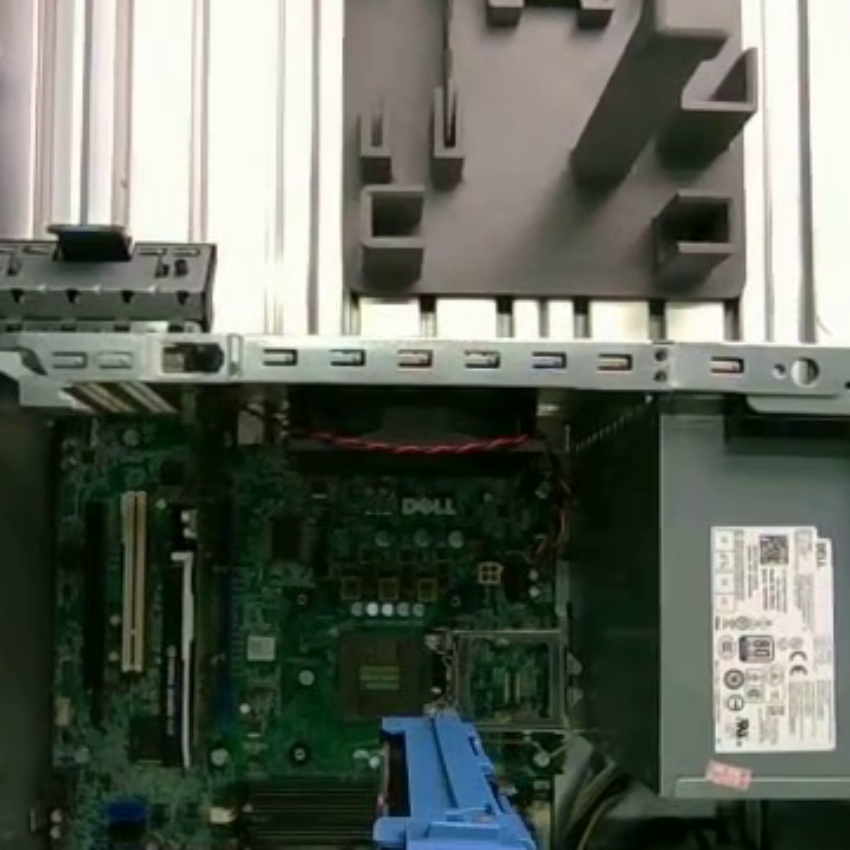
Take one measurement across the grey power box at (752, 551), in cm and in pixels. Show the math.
True size ≈ 13.1 cm
Edges: (752, 412), (752, 796)
Size in pixels = 796 - 412 = 384 px
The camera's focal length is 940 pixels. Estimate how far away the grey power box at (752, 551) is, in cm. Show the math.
Depth = focal length · true size / size in pixels = 940 · 13.1 / 384 = 32.1 cm
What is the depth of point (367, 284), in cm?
47.3
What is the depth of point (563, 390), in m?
0.313
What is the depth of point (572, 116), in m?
0.477
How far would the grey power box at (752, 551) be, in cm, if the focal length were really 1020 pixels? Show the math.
Depth = focal length · true size / size in pixels = 1020 · 13.1 / 384 = 34.8 cm
